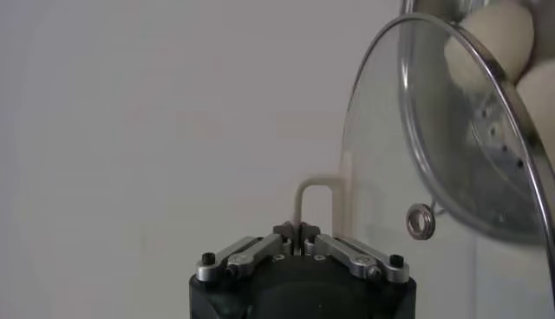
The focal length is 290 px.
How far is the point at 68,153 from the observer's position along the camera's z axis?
49.0 centimetres

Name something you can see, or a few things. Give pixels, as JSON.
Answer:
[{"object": "small steam vent ring", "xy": [420, 219]}]

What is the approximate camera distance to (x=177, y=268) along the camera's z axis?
503 millimetres

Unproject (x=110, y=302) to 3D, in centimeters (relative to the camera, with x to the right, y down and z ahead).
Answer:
(-30.5, 25.5, 51.1)

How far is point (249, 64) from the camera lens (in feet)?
1.564

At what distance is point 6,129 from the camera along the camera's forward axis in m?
0.490

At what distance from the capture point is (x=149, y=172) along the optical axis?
489 millimetres

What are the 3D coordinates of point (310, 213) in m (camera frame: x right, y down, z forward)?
(0.054, 0.093, 0.503)

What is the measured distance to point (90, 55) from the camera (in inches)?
18.66

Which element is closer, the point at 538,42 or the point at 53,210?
the point at 538,42

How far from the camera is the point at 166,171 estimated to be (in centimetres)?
48.8

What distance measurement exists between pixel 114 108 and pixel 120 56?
0.087 m

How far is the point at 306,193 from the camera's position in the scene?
19.89 inches

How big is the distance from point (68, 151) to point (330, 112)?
1.499 ft

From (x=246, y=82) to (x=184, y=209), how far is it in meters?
0.242

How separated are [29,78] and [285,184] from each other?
472 mm
